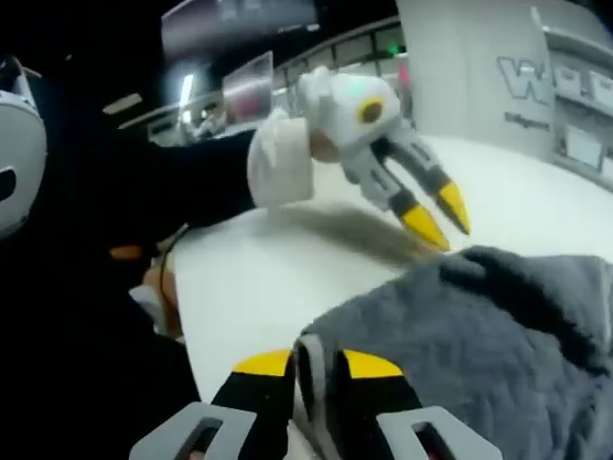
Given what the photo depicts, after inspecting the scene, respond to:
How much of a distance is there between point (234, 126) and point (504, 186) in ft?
2.87

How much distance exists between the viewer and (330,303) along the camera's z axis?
0.18 m

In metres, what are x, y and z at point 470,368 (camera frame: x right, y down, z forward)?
(0.099, 0.081, 0.096)

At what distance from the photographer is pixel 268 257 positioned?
260mm

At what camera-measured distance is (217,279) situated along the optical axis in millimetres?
237

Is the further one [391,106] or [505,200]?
[505,200]

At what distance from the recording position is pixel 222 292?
21.5 centimetres

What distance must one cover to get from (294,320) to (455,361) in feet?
0.40

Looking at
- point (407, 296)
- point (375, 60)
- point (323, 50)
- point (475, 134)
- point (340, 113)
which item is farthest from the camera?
point (323, 50)

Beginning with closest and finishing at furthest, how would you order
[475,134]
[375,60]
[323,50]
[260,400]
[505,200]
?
1. [260,400]
2. [505,200]
3. [475,134]
4. [375,60]
5. [323,50]

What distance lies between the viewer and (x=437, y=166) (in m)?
0.19

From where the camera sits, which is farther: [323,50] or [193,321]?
[323,50]

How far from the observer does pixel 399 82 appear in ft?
7.19

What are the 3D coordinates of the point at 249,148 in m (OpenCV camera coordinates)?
(-0.074, -0.107, 0.286)

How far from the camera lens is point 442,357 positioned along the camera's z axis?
0.355 ft

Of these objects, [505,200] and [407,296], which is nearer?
[407,296]

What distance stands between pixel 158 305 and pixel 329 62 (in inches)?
190.81

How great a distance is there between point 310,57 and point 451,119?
133.47 inches

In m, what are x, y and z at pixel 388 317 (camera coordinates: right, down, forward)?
(0.055, 0.058, 0.142)

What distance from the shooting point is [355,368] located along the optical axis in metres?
0.08

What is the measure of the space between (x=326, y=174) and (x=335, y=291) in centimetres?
37.1

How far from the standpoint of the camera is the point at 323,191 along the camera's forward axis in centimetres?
42.3

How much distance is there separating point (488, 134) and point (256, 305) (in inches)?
112.36
